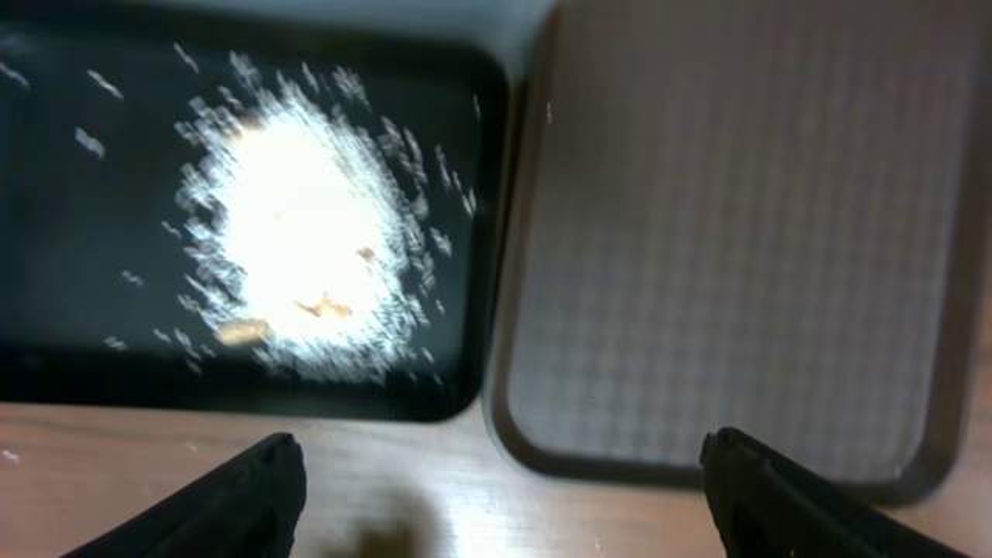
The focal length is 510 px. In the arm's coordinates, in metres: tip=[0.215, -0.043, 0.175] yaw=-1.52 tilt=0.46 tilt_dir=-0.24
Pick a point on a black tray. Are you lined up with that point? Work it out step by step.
Black tray: pixel (87, 206)
Going straight down, the gripper lands at: (450, 334)
Gap right in the image ≈ -0.188 m
Gap up in the image ≈ 0.067 m
Image right, in the arm's axes = (cos(yaw), sin(yaw)) = (cos(-1.52), sin(-1.52)) = (0.051, -0.999)
Image up, in the arm's axes = (-sin(yaw), cos(yaw)) = (0.999, 0.051)
Move = gap right × image right + gap up × image up = -0.188 × (0.051, -0.999) + 0.067 × (0.999, 0.051) = (0.057, 0.191) m
Target = tip + move = (0.215, -0.043) + (0.057, 0.191) = (0.272, 0.148) m
Length of the move = √(0.057² + 0.191²) = 0.199 m
Lined up (within 0.02 m)? 0.199 ≥ 0.02, so no
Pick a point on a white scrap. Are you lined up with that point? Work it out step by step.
White scrap: pixel (98, 78)
Going straight down, the gripper lands at: (450, 334)
Gap right in the image ≈ -0.184 m
Gap up in the image ≈ 0.132 m
Image right, in the arm's axes = (cos(yaw), sin(yaw)) = (cos(-1.52), sin(-1.52)) = (0.051, -0.999)
Image up, in the arm's axes = (-sin(yaw), cos(yaw)) = (0.999, 0.051)
Move = gap right × image right + gap up × image up = -0.184 × (0.051, -0.999) + 0.132 × (0.999, 0.051) = (0.122, 0.191) m
Target = tip + move = (0.215, -0.043) + (0.122, 0.191) = (0.337, 0.148) m
Length of the move = √(0.122² + 0.191²) = 0.227 m
Lined up (within 0.02 m)? 0.227 ≥ 0.02, so no
